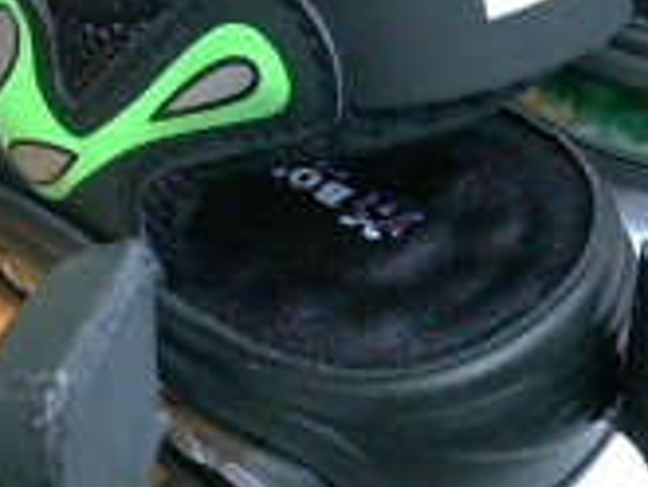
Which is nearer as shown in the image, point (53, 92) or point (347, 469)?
point (347, 469)

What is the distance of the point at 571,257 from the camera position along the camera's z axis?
3.52 inches

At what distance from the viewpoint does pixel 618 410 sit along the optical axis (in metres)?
0.096

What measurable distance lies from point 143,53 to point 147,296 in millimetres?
28

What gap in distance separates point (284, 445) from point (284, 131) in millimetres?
33

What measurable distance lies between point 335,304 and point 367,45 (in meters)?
0.026

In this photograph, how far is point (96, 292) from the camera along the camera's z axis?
80mm

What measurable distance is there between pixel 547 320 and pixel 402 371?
0.052 ft

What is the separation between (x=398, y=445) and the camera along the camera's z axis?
0.082m

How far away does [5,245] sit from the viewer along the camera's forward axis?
13.0cm

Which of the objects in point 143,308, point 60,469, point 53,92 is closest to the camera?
point 60,469

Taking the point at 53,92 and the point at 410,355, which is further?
the point at 53,92

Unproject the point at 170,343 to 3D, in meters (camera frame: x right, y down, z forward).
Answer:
(-0.016, 0.011, 0.090)

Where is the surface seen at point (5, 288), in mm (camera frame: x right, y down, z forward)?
(-53, 8, 141)

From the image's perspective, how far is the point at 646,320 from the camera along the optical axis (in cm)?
9.1

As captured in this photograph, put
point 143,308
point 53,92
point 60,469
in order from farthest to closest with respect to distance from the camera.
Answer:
point 53,92 → point 143,308 → point 60,469

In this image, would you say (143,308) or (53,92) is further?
(53,92)

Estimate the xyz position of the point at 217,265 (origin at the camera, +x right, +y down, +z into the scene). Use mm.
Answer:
(-12, 2, 92)

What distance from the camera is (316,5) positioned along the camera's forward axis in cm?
8.1

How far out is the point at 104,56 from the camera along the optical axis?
0.099 m

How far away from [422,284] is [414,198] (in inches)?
0.51

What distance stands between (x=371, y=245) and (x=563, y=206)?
0.072 feet

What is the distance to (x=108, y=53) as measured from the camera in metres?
0.099
